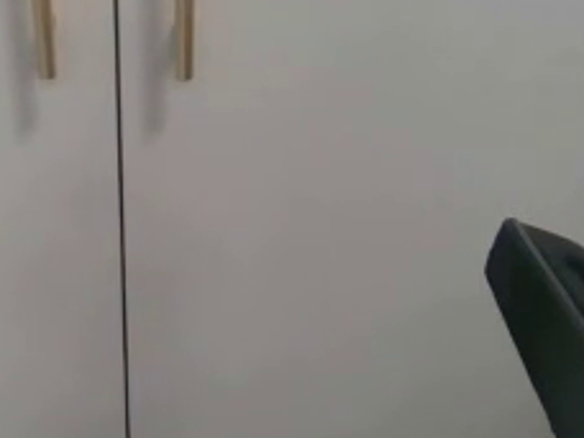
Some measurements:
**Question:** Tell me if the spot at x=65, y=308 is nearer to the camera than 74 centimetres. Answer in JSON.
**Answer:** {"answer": true}

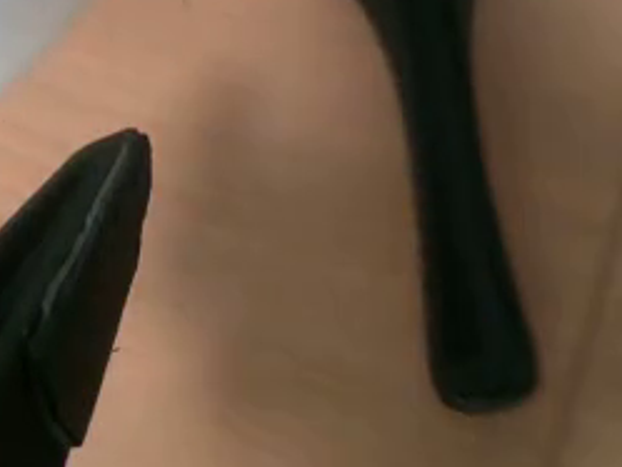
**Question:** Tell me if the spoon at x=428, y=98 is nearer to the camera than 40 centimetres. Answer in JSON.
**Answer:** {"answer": true}

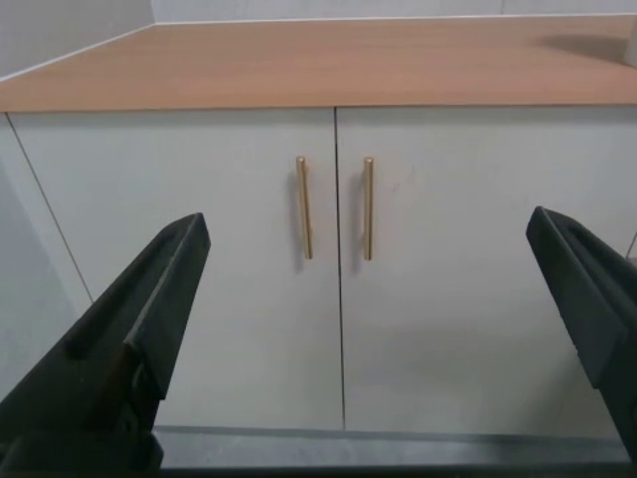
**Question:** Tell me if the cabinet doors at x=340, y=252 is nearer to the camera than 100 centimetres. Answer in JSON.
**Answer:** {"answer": true}

